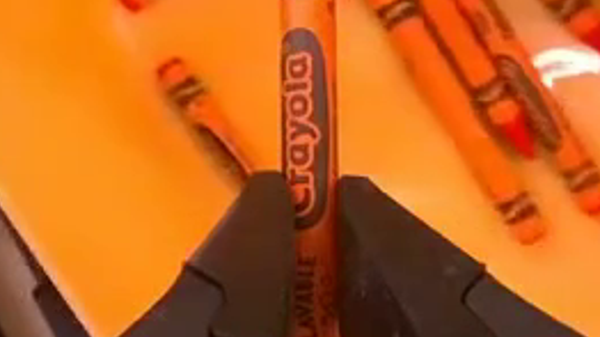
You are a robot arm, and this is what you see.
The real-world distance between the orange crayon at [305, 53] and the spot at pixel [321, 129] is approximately 1.1 cm.
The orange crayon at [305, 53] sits 10.1 cm from the camera.
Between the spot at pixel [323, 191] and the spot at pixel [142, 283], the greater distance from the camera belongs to the spot at pixel [142, 283].
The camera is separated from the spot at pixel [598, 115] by 20.3 cm.
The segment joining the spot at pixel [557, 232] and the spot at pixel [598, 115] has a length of 3.4 cm.
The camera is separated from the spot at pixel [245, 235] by 8.5 cm.
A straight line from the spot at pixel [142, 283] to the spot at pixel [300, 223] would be 8.9 cm long.
